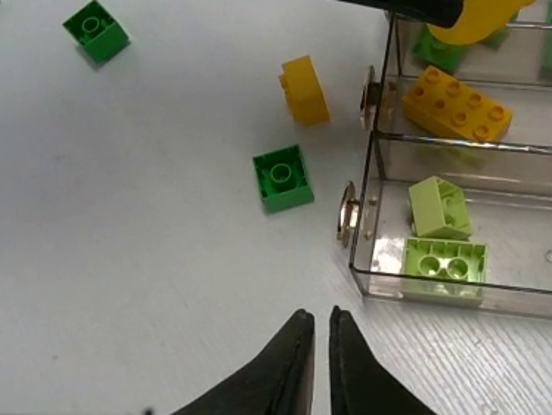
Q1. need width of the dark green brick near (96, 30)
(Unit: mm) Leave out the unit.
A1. 41

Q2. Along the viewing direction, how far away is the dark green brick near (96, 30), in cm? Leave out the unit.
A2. 42.1

